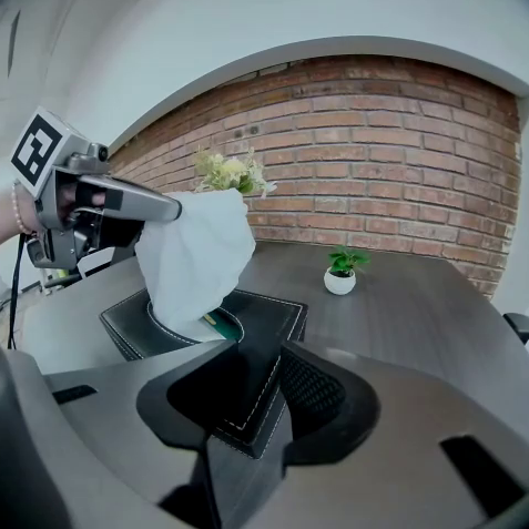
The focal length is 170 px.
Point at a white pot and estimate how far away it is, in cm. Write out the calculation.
Position in the image: (339, 286)
Opposite edges: (324, 280), (354, 284)
Size in pixels = sqrt((354 - 324)**2 + (284 - 280)**2) = 30 px
Real size ~ 5.8 cm
Distance = focal length * real size / size in pixels = 170 * 5.8 / 30 = 32.9 cm
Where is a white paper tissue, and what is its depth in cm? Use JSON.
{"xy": [192, 258], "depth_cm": 16.6}
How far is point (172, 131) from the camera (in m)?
0.669
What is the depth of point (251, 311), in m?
0.154
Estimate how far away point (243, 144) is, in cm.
57.7
